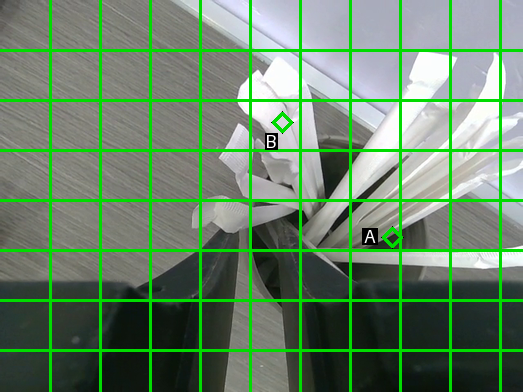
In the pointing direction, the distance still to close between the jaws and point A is 2.5 centimetres.
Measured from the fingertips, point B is 5.2 centimetres away.
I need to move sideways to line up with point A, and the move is 8.3 centimetres to the right.
